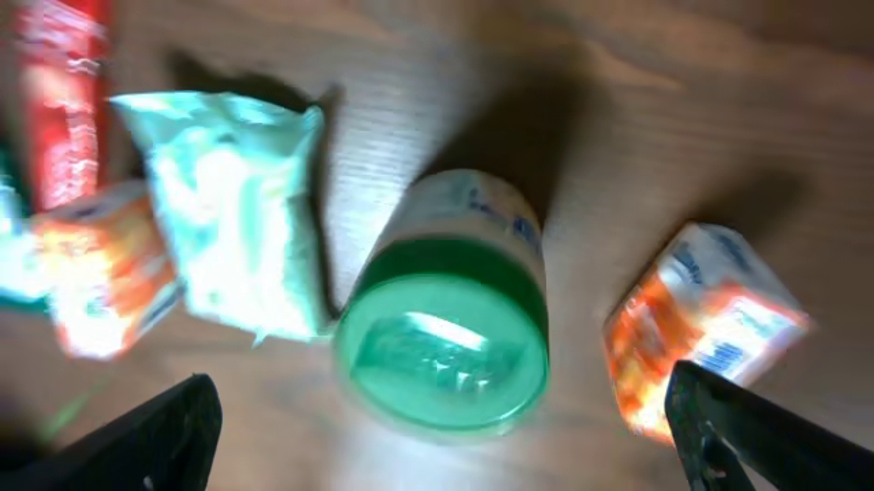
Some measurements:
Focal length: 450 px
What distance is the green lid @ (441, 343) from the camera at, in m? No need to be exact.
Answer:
Approx. 0.14 m.
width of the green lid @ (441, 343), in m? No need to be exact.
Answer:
Approx. 0.06 m.
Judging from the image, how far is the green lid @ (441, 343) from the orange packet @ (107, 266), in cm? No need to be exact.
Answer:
Approx. 16 cm.
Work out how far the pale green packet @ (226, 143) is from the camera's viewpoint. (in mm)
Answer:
Approx. 181 mm.
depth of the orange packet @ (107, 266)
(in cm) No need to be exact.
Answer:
Approx. 19 cm.
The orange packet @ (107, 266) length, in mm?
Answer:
Approx. 74 mm.
